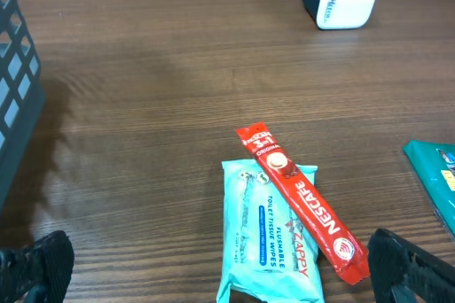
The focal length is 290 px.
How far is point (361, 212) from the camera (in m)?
0.256
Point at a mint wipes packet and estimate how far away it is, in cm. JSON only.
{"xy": [270, 271], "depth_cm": 18.8}
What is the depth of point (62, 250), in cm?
8.7
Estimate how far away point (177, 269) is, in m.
0.220
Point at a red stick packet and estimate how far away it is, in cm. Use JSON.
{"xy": [346, 252], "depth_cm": 19.8}
